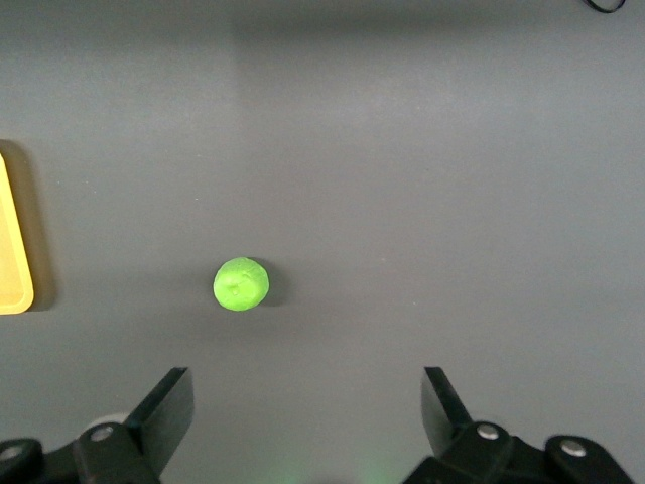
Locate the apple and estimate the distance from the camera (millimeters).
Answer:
(241, 283), 539 millimeters

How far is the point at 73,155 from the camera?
0.56 meters

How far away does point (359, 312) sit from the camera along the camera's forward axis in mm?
609

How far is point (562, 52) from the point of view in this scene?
52.4 centimetres

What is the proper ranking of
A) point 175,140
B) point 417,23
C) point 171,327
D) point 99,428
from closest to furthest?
1. point 99,428
2. point 417,23
3. point 175,140
4. point 171,327

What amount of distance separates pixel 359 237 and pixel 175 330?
32.7cm

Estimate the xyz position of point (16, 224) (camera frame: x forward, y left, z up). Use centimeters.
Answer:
(56.5, 45.1, 2.8)

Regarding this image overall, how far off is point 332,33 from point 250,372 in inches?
20.58

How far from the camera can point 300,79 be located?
0.54 m

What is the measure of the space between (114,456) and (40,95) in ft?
2.06

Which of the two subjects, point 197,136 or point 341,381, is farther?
point 341,381

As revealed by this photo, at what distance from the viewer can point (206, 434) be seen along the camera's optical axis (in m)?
0.66

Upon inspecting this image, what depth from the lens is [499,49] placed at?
0.53 m

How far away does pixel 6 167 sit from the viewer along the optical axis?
1.867 feet

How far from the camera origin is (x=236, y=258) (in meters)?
0.59

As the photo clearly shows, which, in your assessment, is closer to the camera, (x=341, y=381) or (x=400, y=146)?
(x=400, y=146)

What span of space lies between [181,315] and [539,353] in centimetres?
57.3

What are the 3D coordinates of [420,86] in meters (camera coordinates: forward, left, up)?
(0.536, -0.132, 0.217)
